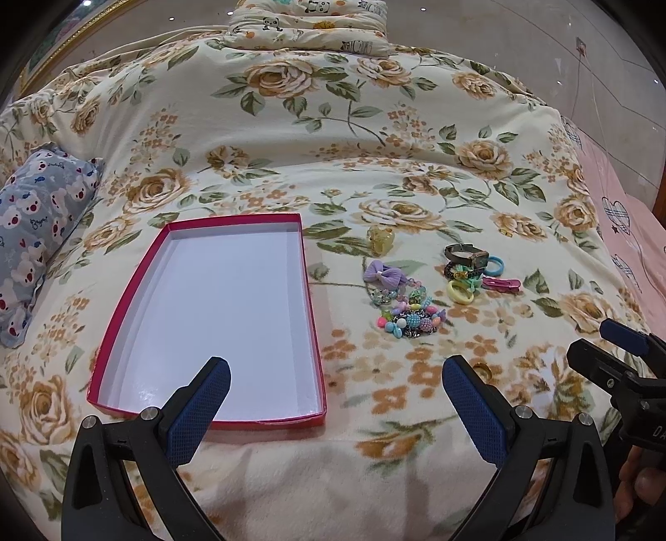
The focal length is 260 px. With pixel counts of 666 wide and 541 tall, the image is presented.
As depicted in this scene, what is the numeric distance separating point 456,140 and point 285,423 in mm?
735

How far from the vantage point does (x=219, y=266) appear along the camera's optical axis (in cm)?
30.5

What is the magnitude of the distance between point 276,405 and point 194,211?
1.376 feet

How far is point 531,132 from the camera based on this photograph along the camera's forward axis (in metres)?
0.509

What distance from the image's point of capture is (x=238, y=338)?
231 mm

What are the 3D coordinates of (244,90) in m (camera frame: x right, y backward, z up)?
(-0.215, -0.442, 0.454)

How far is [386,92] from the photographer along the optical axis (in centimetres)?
50.6

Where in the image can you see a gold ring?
(483, 368)

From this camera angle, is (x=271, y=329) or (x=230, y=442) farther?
(x=271, y=329)

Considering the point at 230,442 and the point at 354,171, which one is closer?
the point at 230,442

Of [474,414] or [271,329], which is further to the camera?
[271,329]

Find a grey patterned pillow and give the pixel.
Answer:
(36, 233)

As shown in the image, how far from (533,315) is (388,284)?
19.6 centimetres

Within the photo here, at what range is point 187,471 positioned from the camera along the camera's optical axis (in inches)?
5.10

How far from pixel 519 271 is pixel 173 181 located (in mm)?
716

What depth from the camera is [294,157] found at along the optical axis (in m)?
0.547

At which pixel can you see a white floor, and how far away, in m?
(217,316), 0.248 m

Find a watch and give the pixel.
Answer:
[466,255]

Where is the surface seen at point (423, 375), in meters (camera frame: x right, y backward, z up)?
(0.073, -0.199, -0.076)

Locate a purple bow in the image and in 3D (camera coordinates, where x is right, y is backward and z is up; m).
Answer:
(383, 275), at (0.053, -0.290, 0.011)

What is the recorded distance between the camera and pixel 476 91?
20.04 inches

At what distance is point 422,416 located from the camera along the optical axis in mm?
170
